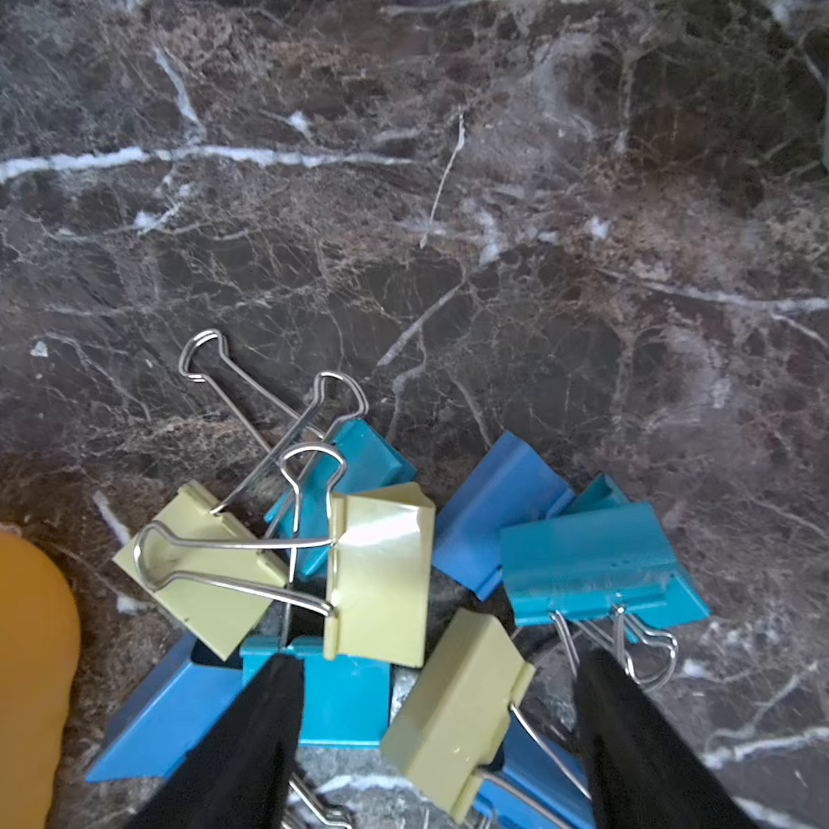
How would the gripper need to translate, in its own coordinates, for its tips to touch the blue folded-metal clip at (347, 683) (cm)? Left 3.0cm; down 5.8cm; forward 4.0cm.
